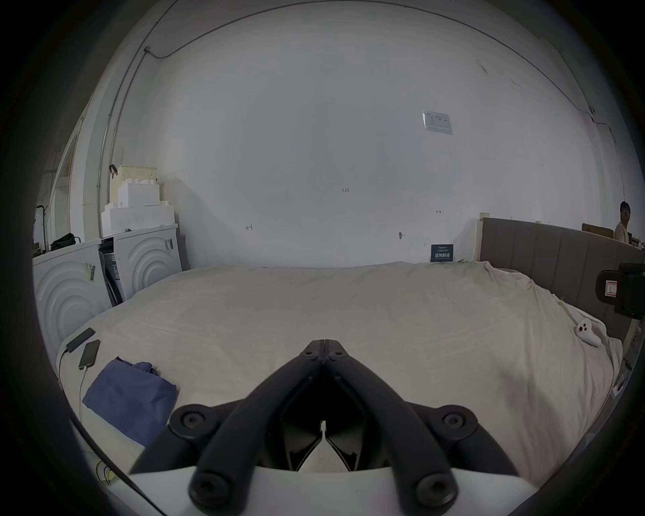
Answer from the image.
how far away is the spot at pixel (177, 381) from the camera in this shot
0.266 m.
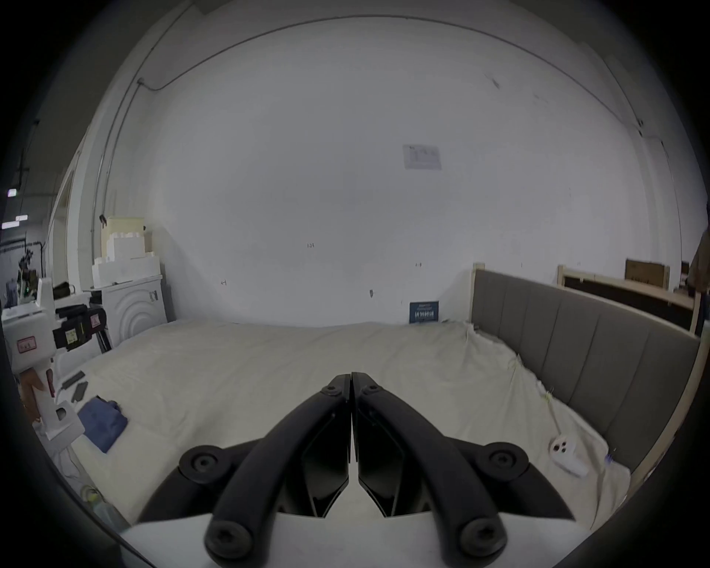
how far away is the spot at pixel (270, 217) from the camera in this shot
1.155 m.
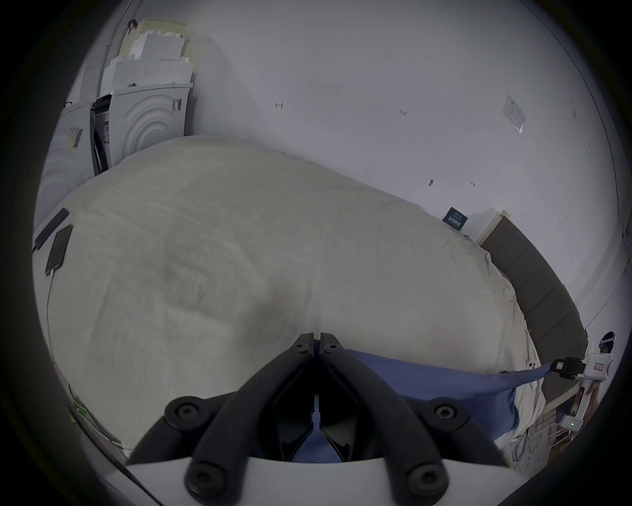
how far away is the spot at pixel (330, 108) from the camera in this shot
0.789 m.
